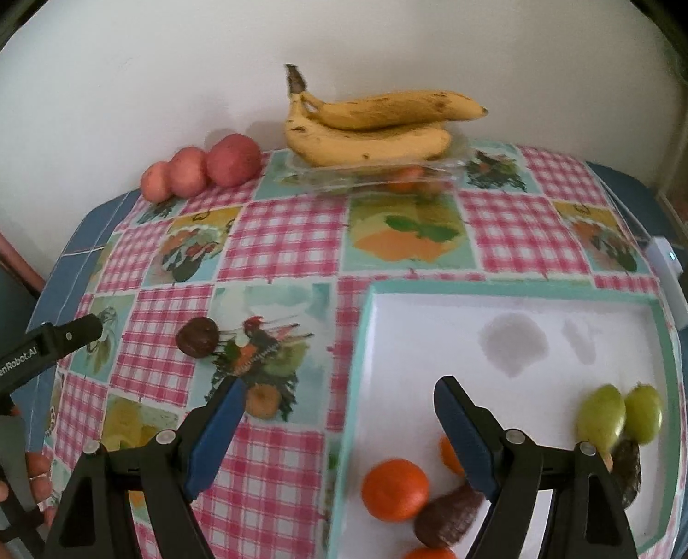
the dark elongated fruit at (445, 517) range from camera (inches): 4.1
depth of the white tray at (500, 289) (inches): 7.2
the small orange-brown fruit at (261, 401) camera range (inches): 6.7
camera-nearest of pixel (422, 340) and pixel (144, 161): pixel (422, 340)
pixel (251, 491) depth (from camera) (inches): 6.0
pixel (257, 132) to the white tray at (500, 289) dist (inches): 15.8
